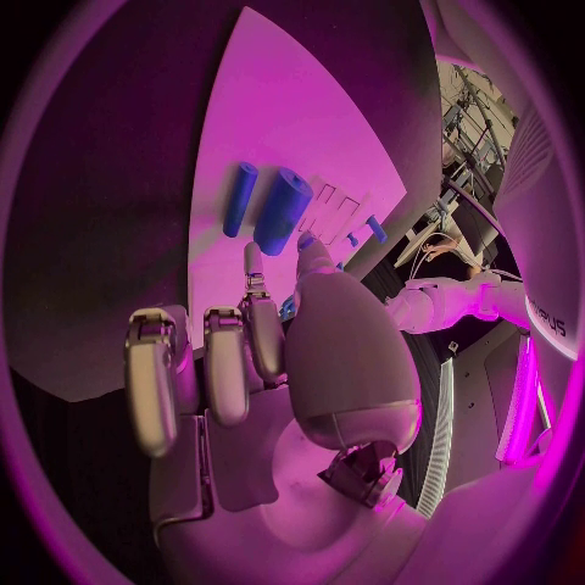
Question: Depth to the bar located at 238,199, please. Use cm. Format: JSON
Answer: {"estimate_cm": 11.0}

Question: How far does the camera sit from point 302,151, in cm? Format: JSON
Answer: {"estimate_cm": 12.1}

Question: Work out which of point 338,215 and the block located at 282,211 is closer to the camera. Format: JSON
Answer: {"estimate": "block located at 282,211"}

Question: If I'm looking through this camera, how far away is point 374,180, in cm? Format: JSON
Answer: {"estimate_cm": 20.1}

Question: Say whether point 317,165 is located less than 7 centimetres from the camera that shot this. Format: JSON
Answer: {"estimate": false}

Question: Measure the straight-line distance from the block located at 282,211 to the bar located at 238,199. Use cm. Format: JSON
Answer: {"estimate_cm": 3.5}

